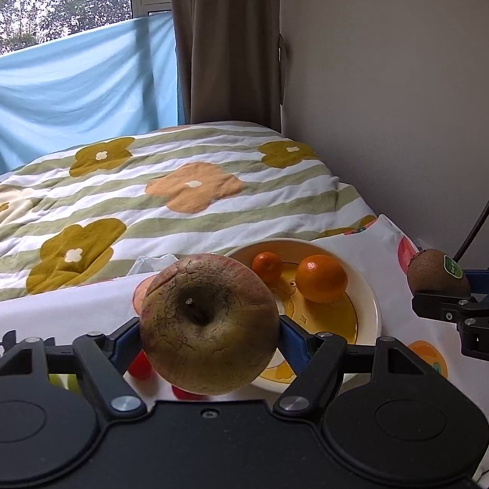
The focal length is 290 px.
<question>If the image is rotated 180 degrees, which side of the tangerine at (321, 281) does the kiwi end up on: right or left?
[A] right
[B] left</question>
<answer>[B]</answer>
<question>Consider two claims. First: the tangerine at (321, 281) is farther from the lens than the kiwi. Second: the kiwi is farther from the lens than the tangerine at (321, 281). Which one is correct, the first claim or the second claim?
[A] the first claim
[B] the second claim</question>
<answer>[A]</answer>
<question>Turning the picture 90 degrees anticlockwise into portrait, which half would hold the kiwi, the bottom or top?
[A] top
[B] bottom</question>
<answer>[A]</answer>
